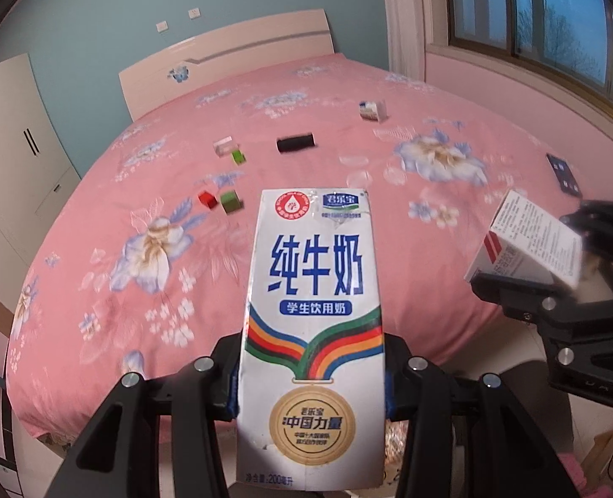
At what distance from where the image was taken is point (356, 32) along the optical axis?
1610 mm

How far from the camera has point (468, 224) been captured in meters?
0.332

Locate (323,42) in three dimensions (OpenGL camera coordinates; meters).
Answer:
(0.123, 1.708, -1.631)

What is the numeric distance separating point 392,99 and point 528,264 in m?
0.862

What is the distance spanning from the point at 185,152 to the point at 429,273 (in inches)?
29.95

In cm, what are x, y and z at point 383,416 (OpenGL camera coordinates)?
(2.3, -5.2, -6.5)

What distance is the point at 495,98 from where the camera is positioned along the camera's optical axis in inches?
41.98

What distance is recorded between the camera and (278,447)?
61mm

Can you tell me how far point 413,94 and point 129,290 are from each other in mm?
1034

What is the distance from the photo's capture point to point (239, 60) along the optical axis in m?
1.595

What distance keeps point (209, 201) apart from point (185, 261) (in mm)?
145

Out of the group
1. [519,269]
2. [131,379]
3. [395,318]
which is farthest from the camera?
[395,318]

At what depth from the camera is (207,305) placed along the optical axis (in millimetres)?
314

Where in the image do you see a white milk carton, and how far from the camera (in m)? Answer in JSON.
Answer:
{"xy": [313, 330], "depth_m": 0.082}

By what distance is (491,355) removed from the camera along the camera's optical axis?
0.624 metres

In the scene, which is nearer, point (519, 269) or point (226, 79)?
point (519, 269)

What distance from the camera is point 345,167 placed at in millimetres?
480

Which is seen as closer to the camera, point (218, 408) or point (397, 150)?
point (218, 408)

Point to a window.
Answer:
(542,22)
